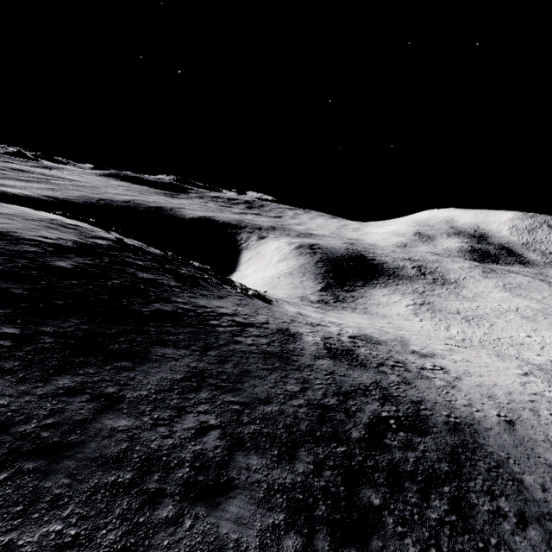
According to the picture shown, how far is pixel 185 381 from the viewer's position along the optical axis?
1086cm

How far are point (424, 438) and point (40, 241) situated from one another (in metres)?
24.3

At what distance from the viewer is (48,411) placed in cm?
771

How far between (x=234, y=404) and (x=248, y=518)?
154 inches

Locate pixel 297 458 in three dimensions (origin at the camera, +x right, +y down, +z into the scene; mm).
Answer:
(726, 6269, 9484)

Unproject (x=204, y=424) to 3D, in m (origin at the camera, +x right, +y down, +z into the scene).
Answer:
(-2.40, 5.02, 9.32)

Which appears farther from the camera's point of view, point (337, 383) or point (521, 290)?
point (521, 290)

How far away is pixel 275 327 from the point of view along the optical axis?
19.8 meters

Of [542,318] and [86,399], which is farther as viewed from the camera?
[542,318]

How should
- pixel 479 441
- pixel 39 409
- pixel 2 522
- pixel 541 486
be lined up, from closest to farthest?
pixel 2 522 < pixel 39 409 < pixel 541 486 < pixel 479 441

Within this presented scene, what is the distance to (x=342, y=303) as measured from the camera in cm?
5672

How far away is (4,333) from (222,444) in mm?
8505

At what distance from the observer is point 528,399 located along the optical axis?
65.9ft

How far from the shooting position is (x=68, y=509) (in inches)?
234

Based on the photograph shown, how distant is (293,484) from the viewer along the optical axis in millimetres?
8523

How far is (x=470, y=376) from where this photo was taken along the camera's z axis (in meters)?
22.1

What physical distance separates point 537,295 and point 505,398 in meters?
69.9

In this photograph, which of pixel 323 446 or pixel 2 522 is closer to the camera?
pixel 2 522

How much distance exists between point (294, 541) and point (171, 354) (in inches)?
309

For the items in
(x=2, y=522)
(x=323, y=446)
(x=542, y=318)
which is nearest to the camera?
(x=2, y=522)

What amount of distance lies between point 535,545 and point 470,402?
9232mm

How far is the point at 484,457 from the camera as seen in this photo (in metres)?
13.1

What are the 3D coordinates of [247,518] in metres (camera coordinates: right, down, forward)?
(-0.74, 6.26, 7.11)
